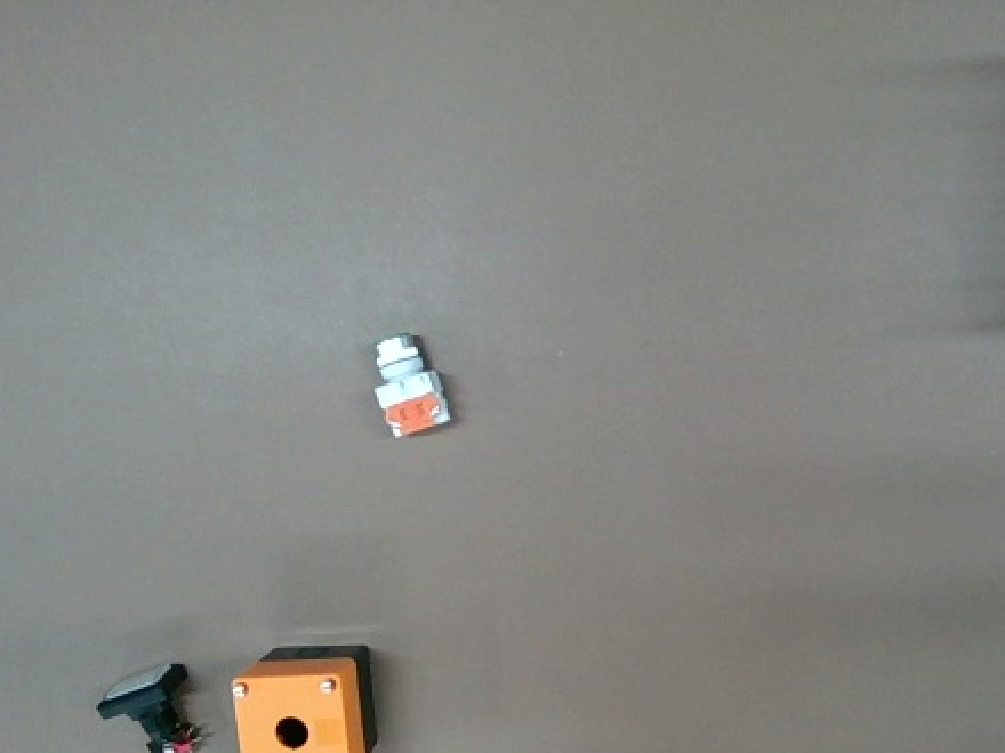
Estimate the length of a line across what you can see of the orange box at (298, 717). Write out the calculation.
Real size ≈ 8.7 cm
Edges: (235, 722), (372, 713)
Size in the image = √((372 − 235)² + (722 − 713)²) = 137 px
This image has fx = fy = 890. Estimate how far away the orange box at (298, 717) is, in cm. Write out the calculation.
Distance from the camera = focal length × real size / size in the image = 890 × 8.7 / 137 = 56.5 cm
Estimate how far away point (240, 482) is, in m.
0.608
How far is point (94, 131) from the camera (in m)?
0.570
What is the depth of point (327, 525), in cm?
61.3
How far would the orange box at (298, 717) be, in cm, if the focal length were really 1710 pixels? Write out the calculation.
Distance from the camera = focal length × real size / size in the image = 1710 × 8.7 / 137 = 108.6 cm
